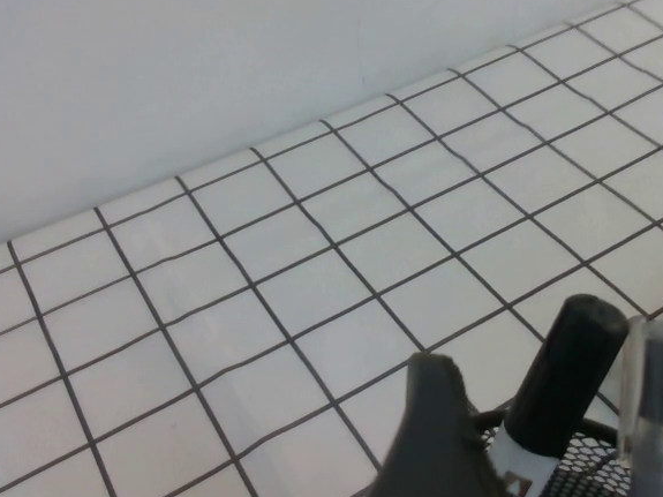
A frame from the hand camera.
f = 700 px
The straight-line distance between point column 397, row 336 and the black-capped marker at column 569, row 366 is 17.1 centimeters.
The straight-line distance between point column 61, row 273 and point column 446, row 247 is 20.1 centimeters.
The straight-line distance between point column 115, row 126 and point column 275, row 123 is 9.9 centimeters.
The straight-line distance between point column 150, row 212 and point column 208, row 186 is 3.6 centimeters.
Point column 397, row 336 sits deeper in the scene than the black-capped marker at column 569, row 366, by 16.8 centimeters.
